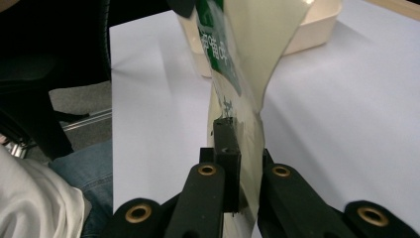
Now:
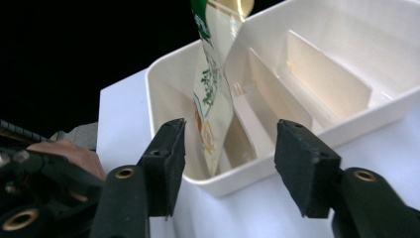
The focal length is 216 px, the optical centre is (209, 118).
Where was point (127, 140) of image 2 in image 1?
[136, 56]
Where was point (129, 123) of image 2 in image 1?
[137, 47]
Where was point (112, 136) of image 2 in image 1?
[123, 54]
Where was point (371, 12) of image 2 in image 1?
out of view
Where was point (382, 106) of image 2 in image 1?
[310, 22]
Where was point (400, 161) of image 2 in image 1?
[318, 61]
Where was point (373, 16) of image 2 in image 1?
out of view
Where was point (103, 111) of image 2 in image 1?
[113, 40]
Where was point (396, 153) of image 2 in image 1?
[317, 58]
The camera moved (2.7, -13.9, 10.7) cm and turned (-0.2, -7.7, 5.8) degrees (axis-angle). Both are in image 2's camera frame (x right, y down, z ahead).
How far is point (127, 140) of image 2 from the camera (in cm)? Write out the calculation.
Match in image 1: (136, 56)
Lens distortion: small
Corrected for the turn = (136, 56) rotated by (0.2, 7.7, -5.8) degrees = (161, 63)
Shift in y = 63 - 140 = -77 px
Pixels from centre = 63 - 118 = -55 px
Depth = (focal length * move down - pixels from centre * move ahead) / shift = (216 * (-13.9) - (-55) * 10.7) / (-77) = (-3002.4 - (-588.5)) / (-77) = -2413.9 / (-77) = 31.3 cm
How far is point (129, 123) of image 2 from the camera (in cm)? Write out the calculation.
Match in image 1: (137, 47)
Lens distortion: small
Corrected for the turn = (137, 47) rotated by (0.2, 7.7, -5.8) degrees = (161, 55)
Shift in y = 55 - 123 = -68 px
Pixels from centre = 55 - 118 = -63 px
Depth = (focal length * move down - pixels from centre * move ahead) / shift = (216 * (-13.9) - (-63) * 10.7) / (-68) = (-3002.4 - (-674.1)) / (-68) = -2328.3 / (-68) = 34.2 cm
